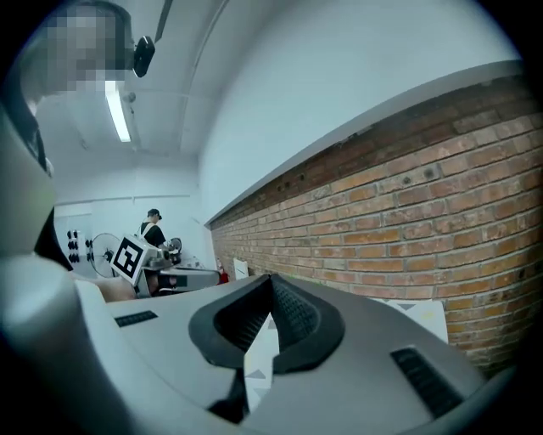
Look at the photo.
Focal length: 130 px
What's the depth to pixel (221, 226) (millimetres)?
Approximately 1905 millimetres
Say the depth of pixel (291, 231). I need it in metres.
Approximately 0.772 metres
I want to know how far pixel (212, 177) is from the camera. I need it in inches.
Approximately 64.7 inches
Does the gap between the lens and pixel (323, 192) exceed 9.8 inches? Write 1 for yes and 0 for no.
1
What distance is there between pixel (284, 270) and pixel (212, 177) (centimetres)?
Approximately 150.0 centimetres
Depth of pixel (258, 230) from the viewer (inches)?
Approximately 42.1 inches
